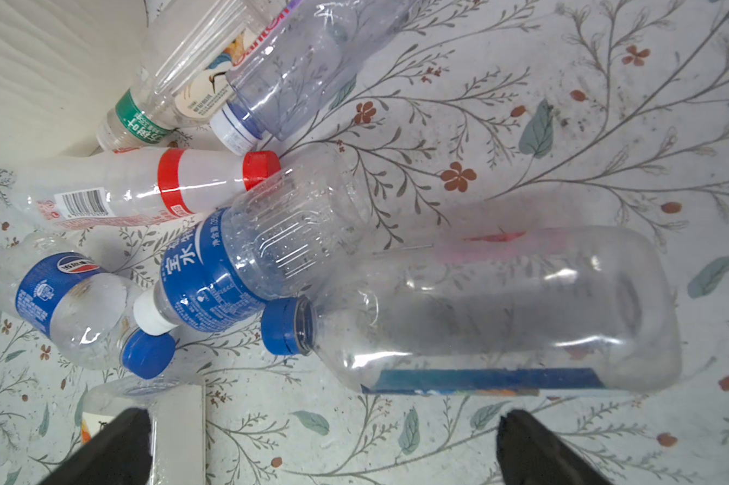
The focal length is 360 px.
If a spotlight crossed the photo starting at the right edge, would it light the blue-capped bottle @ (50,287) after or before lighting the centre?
after
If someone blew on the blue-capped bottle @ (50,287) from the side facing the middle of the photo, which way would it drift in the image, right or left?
left
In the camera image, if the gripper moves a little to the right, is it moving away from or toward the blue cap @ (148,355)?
away from
